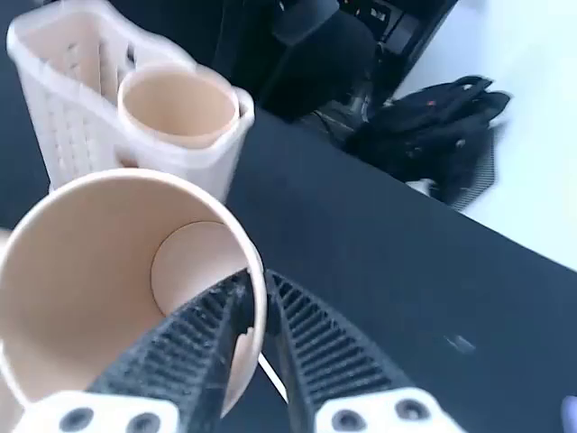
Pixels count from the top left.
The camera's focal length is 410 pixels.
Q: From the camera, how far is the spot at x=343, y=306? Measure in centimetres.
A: 37.9 centimeters
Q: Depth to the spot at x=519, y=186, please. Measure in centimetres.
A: 102.6 centimeters
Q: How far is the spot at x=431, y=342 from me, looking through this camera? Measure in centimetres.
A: 38.7 centimeters
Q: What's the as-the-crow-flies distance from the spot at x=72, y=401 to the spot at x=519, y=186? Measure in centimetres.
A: 114.4 centimeters
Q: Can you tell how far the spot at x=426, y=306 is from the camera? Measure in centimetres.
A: 40.5 centimeters
